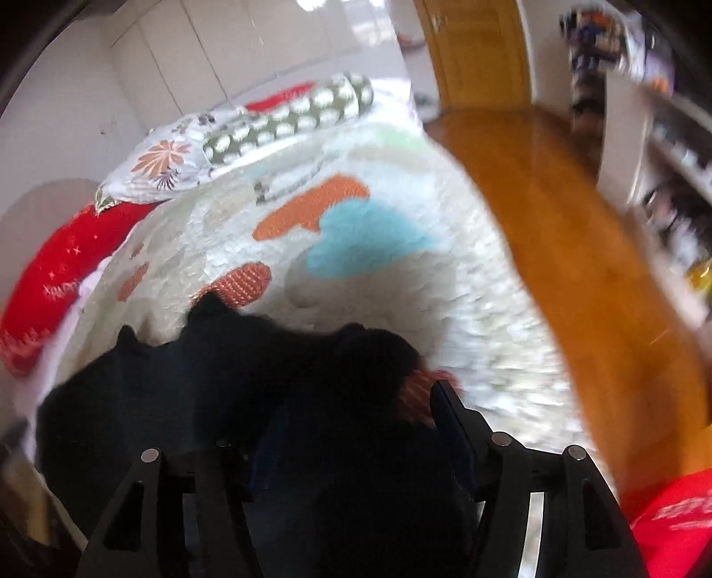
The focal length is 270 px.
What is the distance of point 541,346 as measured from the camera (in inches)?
6.51

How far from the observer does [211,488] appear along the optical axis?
0.053 metres

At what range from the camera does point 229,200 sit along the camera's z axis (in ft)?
1.189

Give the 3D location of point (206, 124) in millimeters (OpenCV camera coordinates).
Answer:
(-469, -593, 602)

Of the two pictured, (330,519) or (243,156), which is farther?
(243,156)

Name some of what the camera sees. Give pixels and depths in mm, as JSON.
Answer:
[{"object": "floor", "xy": [556, 222], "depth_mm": 845}]

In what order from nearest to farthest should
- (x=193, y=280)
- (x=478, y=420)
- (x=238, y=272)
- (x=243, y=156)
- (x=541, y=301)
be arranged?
1. (x=478, y=420)
2. (x=238, y=272)
3. (x=193, y=280)
4. (x=243, y=156)
5. (x=541, y=301)

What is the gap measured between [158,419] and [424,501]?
18.3 centimetres

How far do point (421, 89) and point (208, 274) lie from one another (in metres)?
2.579

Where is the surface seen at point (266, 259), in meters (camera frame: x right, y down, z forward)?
(-0.078, -0.048, 0.223)

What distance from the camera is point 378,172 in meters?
0.263

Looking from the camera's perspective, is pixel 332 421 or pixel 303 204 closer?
pixel 332 421

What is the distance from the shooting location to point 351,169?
27.9 centimetres

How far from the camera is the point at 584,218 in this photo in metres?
0.817

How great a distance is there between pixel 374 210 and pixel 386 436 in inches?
6.99

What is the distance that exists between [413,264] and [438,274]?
0.060 ft

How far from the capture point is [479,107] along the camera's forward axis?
1872 millimetres

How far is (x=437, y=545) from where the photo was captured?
0.259 ft
